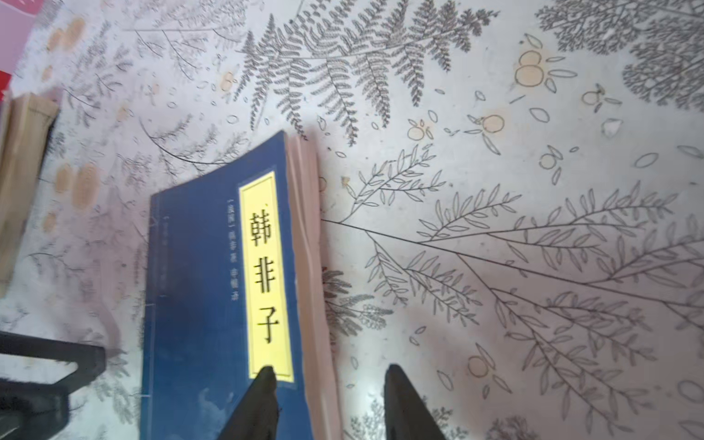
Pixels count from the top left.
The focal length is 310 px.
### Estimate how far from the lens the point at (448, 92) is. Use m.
0.152 m

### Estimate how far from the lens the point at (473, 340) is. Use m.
0.132 m

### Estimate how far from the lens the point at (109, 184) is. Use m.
0.239 m

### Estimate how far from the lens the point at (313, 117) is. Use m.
0.178 m

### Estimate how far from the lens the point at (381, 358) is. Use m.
0.144 m

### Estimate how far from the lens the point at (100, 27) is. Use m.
0.287 m

